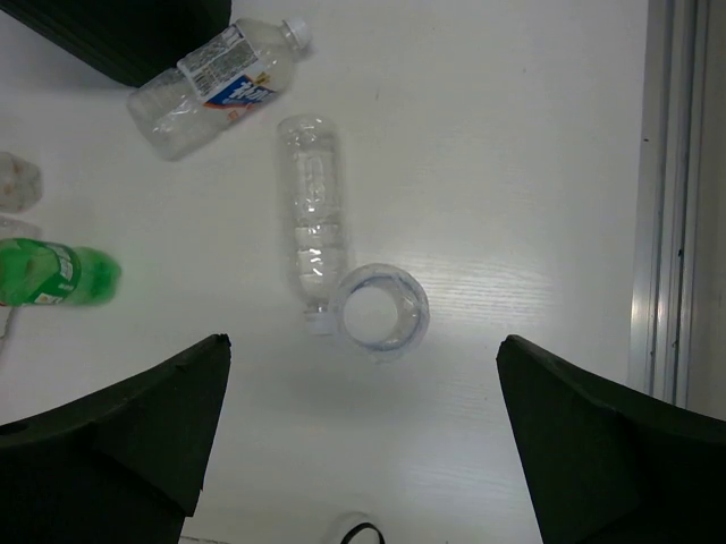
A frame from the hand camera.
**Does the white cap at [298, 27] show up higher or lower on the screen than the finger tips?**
The white cap at [298, 27] is higher in the camera image.

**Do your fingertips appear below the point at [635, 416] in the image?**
No.

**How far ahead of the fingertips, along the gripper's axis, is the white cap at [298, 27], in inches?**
The white cap at [298, 27] is 16 inches ahead.

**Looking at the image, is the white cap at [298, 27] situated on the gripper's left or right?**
Left.

